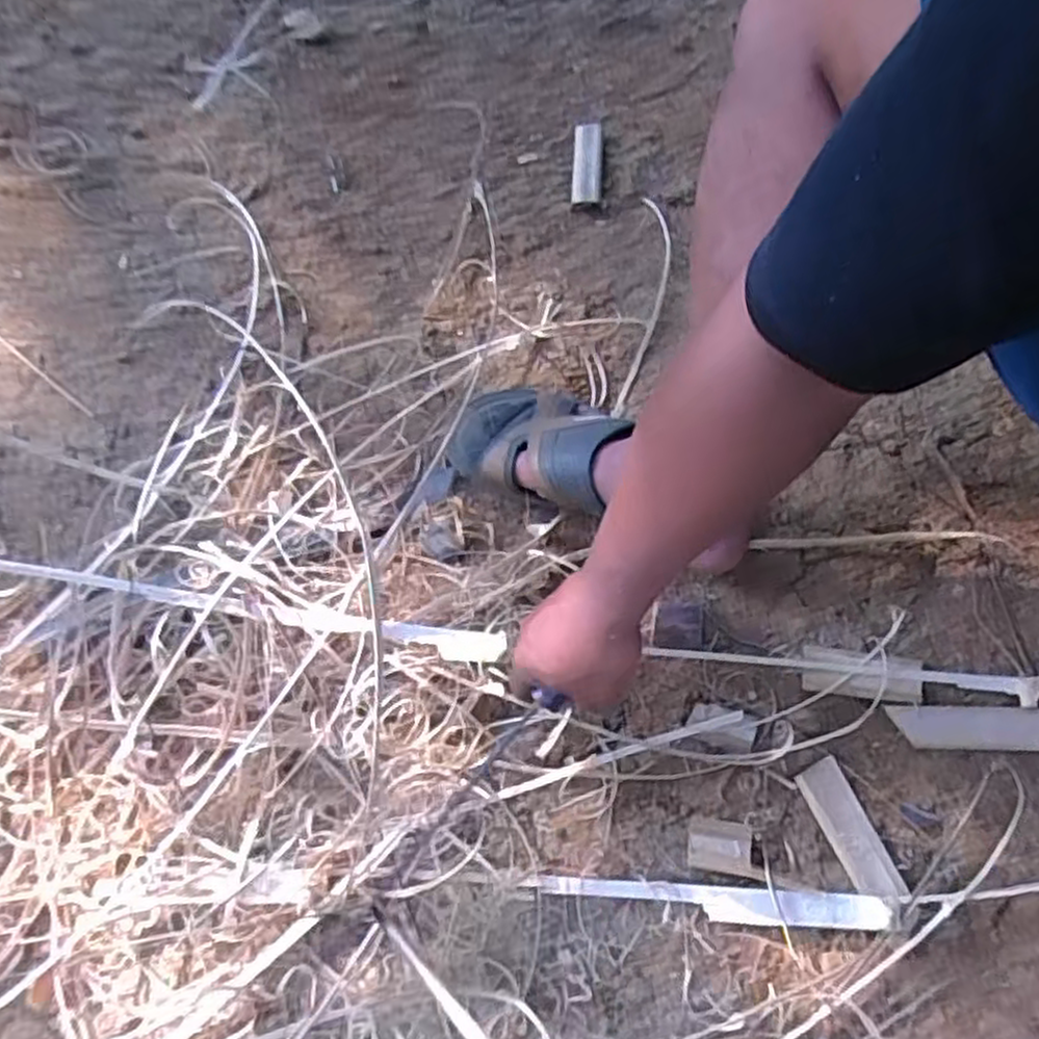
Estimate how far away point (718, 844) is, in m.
0.619
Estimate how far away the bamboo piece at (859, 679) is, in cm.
66.9
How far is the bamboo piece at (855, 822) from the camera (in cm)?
63.4
